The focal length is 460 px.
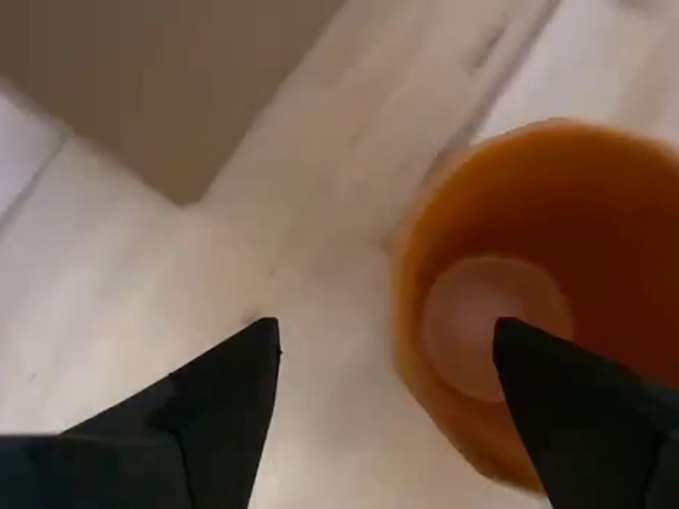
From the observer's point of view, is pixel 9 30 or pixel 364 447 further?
pixel 9 30

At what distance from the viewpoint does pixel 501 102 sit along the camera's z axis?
0.217 m

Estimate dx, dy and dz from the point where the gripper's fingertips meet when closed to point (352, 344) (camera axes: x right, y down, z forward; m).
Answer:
(-0.007, 0.019, 0.089)

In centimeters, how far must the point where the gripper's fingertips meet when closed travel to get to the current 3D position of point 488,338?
9.6

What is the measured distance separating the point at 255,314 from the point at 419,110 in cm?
12.3

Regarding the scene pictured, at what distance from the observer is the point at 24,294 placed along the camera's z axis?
0.215 m

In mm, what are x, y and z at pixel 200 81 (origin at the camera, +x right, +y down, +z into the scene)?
(-70, -88, 233)

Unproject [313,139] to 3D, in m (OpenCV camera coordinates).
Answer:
(-0.012, -0.055, 0.222)

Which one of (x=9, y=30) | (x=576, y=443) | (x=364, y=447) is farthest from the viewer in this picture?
(x=9, y=30)

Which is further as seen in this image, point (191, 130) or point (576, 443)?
point (191, 130)

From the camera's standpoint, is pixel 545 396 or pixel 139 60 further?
pixel 139 60

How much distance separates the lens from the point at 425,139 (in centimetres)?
21.7

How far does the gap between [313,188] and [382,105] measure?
5.4cm

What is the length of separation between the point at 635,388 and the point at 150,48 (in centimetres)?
25.9

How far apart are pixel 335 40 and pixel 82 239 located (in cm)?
15.8

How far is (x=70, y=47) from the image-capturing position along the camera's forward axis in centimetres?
24.5

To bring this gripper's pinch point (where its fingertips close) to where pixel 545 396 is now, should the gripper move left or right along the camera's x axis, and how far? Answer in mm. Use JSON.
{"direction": "right", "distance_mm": 25}

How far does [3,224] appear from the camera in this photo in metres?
0.224

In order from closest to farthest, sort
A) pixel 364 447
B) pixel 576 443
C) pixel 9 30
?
pixel 576 443 < pixel 364 447 < pixel 9 30

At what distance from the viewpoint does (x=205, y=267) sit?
211 mm

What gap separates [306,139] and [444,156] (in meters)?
0.067

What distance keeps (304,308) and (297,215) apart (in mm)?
44

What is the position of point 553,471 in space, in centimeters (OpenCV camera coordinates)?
(3.9, 3.9, 8.1)

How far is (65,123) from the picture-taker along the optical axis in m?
0.235

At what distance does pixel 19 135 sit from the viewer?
23.5 cm

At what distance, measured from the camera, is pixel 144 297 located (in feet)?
0.691

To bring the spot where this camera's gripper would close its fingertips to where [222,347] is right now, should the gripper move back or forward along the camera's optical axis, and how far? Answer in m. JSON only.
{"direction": "back", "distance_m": 0.022}
